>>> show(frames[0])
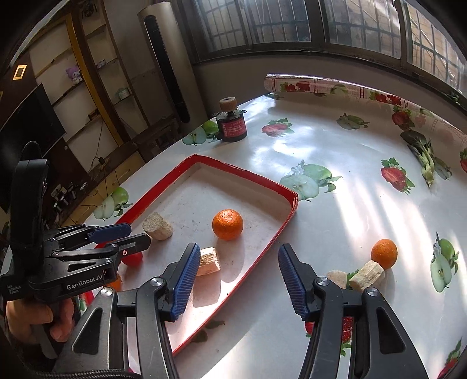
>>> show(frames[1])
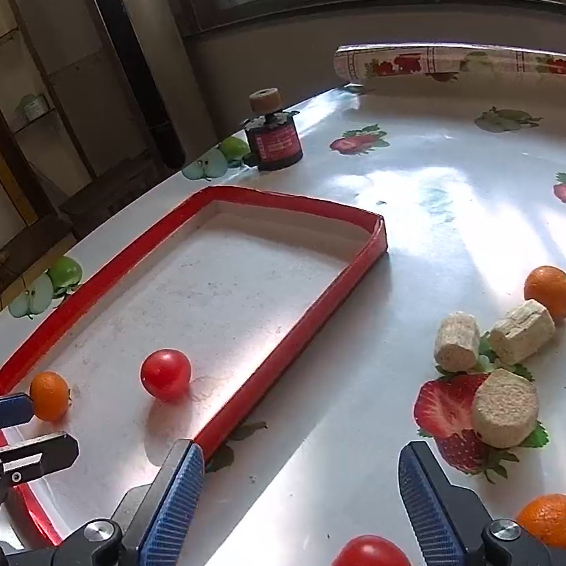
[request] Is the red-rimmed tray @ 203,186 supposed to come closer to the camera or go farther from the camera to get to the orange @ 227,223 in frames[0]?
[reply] Closer.
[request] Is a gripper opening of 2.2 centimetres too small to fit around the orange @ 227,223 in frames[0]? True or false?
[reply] True.
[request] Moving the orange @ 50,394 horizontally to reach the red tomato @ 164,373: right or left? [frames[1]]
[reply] Right.
